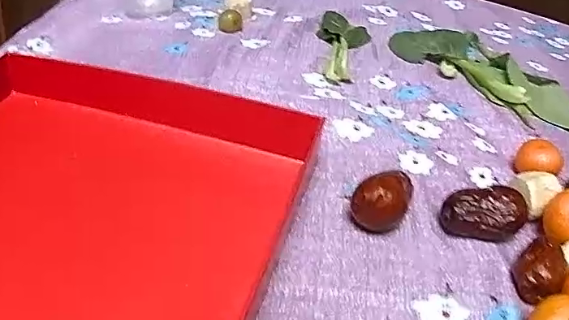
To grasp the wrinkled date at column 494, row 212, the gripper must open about 2.8 cm.
